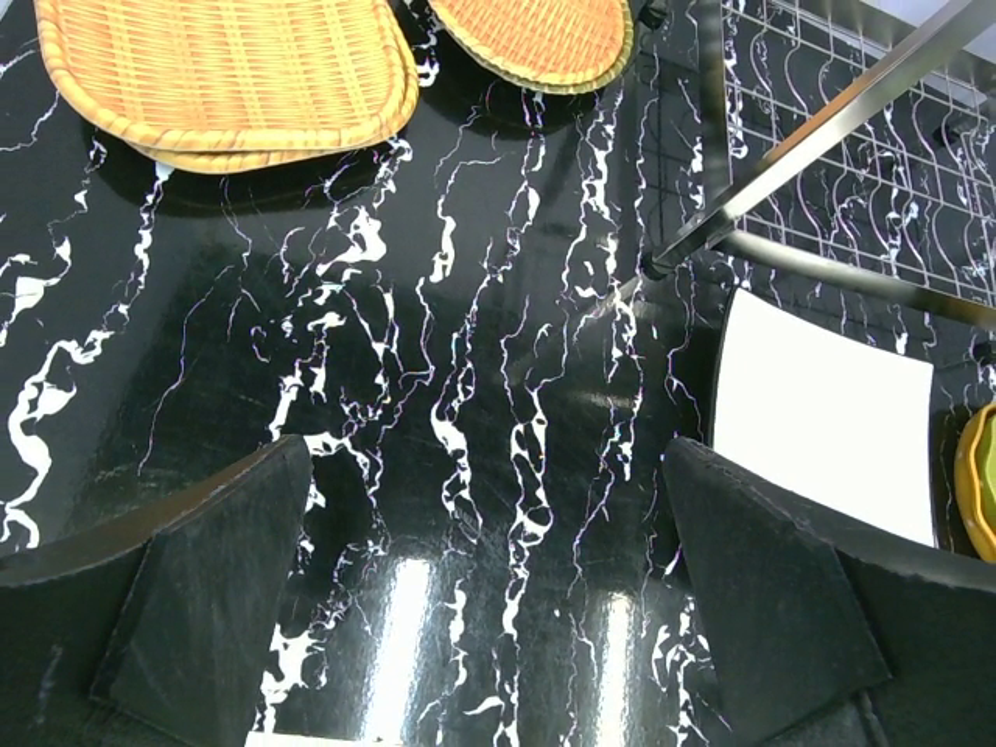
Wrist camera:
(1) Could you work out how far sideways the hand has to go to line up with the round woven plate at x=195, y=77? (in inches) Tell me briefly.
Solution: Best guess: 7.2 inches left.
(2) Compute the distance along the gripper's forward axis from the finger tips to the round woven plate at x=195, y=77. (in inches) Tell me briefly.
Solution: Roughly 11.3 inches.
